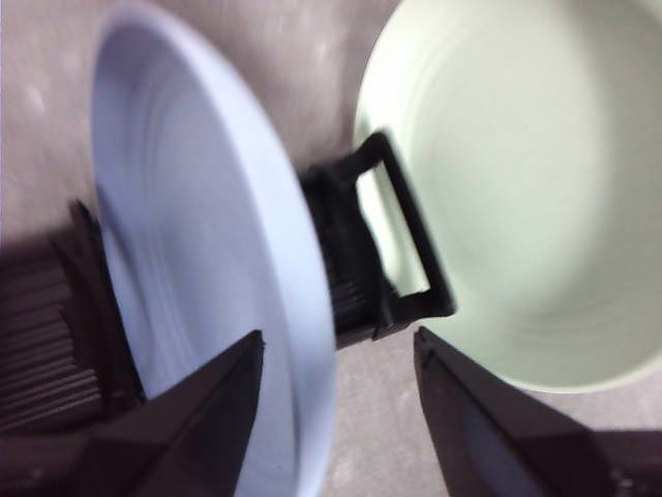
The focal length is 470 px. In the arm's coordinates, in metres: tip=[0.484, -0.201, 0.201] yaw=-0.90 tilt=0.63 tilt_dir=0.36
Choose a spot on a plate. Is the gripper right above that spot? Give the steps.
Plate: pixel (210, 238)
Spot straight below the gripper: (342, 362)
Offset right in the image: about -0.040 m
Offset up in the image: about 0.052 m
Image right, in the arm's axes = (cos(yaw), sin(yaw)) = (cos(-0.90), sin(-0.90)) = (0.622, -0.783)
Image up, in the arm's axes = (-sin(yaw), cos(yaw)) = (0.783, 0.622)
Move = offset right * image right + offset up * image up = -0.040 * (0.622, -0.783) + 0.052 * (0.783, 0.622) = (0.016, 0.064) m
Target = tip + move = (0.484, -0.201) + (0.016, 0.064) = (0.500, -0.137) m
Length of the move = sqrt(0.016^2 + 0.064^2) = 0.066 m
Lined up (within 0.02 m)? 0.066 >= 0.02, so no
